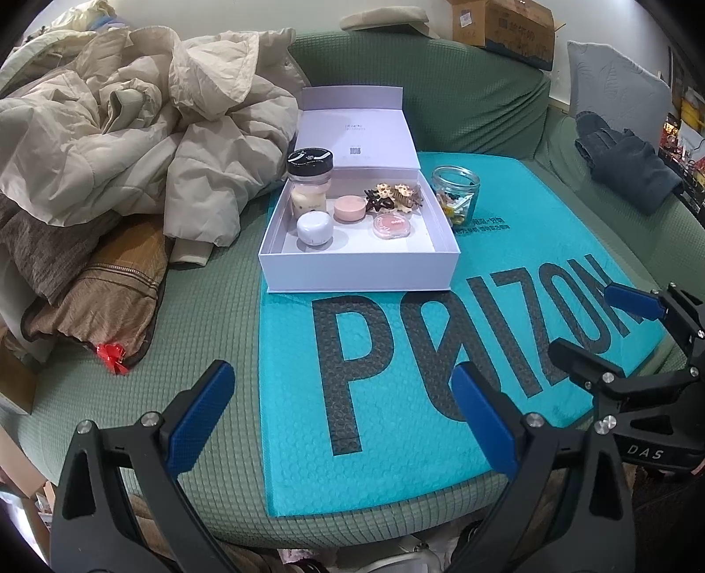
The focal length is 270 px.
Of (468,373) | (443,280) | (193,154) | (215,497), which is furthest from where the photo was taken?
(193,154)

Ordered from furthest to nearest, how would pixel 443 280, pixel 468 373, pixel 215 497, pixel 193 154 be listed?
1. pixel 193 154
2. pixel 443 280
3. pixel 215 497
4. pixel 468 373

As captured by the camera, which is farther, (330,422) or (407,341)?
(407,341)

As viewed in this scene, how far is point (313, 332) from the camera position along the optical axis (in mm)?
285

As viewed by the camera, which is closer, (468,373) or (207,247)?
(468,373)

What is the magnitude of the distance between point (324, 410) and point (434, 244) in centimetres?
25.8

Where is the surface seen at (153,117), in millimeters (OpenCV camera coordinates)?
(-301, -262, 287)

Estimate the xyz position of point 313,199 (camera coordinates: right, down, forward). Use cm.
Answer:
(-4.5, -12.2, 37.8)

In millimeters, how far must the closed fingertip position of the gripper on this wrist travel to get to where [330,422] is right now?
126

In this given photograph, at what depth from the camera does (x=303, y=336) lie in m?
0.282

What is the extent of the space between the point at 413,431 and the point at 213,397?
0.608 feet

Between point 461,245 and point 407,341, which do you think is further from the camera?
point 461,245

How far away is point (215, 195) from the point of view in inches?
14.05

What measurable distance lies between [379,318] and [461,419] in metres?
0.139

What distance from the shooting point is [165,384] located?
0.246 m

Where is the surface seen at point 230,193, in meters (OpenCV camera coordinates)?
(-0.174, -0.138, 0.372)

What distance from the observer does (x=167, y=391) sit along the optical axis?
0.240 m

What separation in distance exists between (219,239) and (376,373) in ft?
0.950

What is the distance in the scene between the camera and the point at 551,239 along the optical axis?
1.239 feet

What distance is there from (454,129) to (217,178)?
1.992 ft

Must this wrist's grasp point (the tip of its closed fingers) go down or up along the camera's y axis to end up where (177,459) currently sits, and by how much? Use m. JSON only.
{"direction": "down", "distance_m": 0.018}

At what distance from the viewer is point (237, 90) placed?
0.331 m

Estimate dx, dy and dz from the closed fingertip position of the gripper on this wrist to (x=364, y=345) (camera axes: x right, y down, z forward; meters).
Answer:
(0.021, 0.028, 0.142)

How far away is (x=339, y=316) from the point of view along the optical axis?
0.298m

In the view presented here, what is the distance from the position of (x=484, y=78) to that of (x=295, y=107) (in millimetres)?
510

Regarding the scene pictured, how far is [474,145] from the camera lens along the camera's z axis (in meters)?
0.644

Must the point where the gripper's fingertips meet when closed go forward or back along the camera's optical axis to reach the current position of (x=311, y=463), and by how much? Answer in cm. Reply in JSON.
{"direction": "forward", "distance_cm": 6.3}
